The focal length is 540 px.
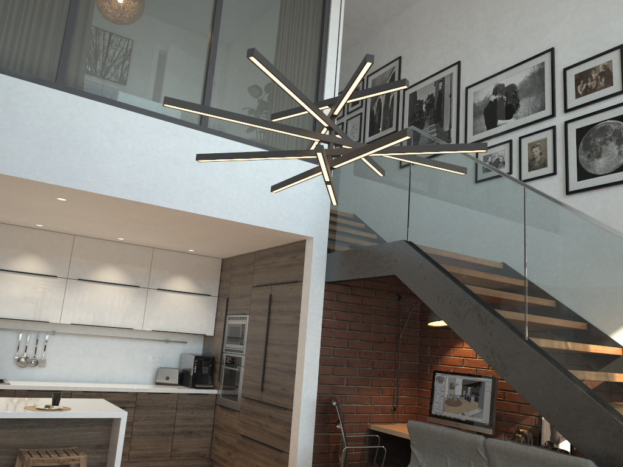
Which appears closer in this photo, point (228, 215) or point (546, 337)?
point (546, 337)

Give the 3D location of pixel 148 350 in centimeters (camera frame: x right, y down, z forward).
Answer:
(-193, 139, 639)

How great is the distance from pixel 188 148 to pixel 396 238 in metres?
1.84

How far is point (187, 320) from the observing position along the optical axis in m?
6.36

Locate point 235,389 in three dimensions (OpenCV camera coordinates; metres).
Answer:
(-0.98, 2.00, 6.90)

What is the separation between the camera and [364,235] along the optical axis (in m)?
4.67

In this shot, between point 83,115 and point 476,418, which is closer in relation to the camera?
point 83,115

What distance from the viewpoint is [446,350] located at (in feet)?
17.0

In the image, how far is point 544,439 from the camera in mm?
4157

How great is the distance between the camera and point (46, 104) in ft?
12.7

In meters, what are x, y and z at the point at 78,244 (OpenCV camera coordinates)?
(-2.52, 0.11, 5.82)

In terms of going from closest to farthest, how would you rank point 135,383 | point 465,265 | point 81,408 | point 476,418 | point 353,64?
point 465,265 < point 81,408 < point 476,418 < point 135,383 < point 353,64

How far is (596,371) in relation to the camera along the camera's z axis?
2793 millimetres

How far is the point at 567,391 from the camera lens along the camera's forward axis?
9.37 ft

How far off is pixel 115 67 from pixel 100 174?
2.93 ft

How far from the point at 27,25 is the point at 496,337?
3904 mm

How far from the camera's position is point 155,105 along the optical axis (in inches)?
172

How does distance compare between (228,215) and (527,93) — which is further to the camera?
(527,93)

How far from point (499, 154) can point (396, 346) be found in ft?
6.87

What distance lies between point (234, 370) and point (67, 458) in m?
3.02

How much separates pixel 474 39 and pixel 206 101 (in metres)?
2.91

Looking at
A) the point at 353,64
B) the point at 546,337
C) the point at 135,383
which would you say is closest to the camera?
the point at 546,337

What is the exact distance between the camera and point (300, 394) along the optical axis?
4.72m
